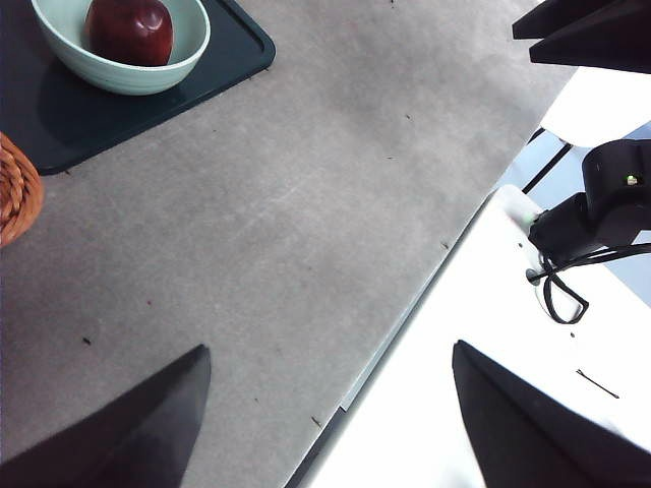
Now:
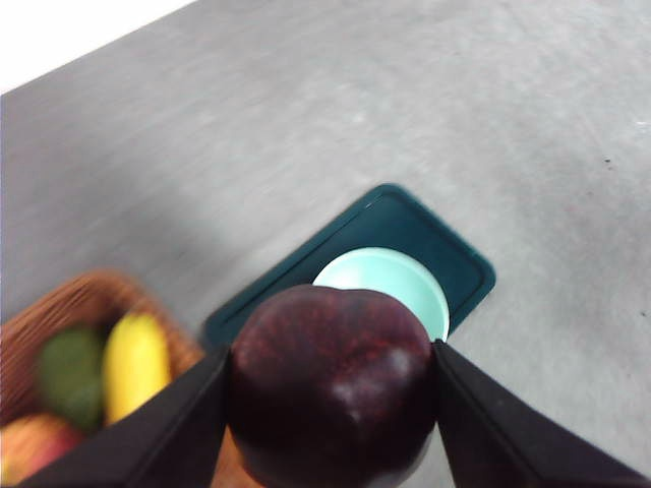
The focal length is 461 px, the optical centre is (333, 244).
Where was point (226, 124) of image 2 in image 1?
out of view
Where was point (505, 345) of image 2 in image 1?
[278, 111]
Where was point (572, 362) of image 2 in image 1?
[341, 137]
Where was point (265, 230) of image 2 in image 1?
out of view
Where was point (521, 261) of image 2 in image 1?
[303, 51]
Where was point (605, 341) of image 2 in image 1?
[373, 128]
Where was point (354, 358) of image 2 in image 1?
moved
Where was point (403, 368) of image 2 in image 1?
moved
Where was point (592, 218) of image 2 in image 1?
[373, 37]
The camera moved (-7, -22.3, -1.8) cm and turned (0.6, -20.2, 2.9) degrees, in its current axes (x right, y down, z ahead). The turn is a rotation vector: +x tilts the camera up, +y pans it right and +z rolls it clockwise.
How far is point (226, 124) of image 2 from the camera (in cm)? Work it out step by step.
In image 1: out of view, so can't triangulate
Depth by eye ≈ 53.6 cm
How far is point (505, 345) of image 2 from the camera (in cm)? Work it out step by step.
In image 1: (278, 111)
Lens distortion: small
Corrected for the turn = (278, 111) rotated by (-0.6, 20.2, -2.9) degrees = (436, 113)
Disparity in y = 113 − 345 = -232 px
Pixels from centre = 113 − 244 = -131 px
Depth = (focal length × move down − pixels from centre × move ahead) ÷ disparity = (461 × (-22.3) − (-131) × (-1.8)) ÷ (-232) = (-10280.3 − 235.8) ÷ (-232) = -10516.1 ÷ (-232) = 45.3 cm
